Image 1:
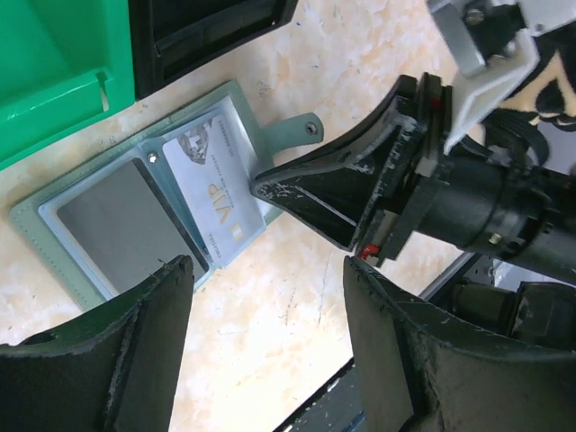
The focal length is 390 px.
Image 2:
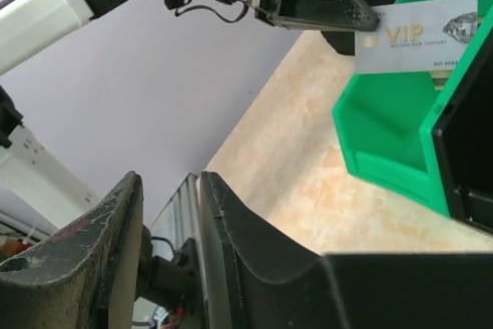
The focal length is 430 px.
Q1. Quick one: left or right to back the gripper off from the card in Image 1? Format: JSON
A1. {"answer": "right"}

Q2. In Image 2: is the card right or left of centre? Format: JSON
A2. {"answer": "right"}

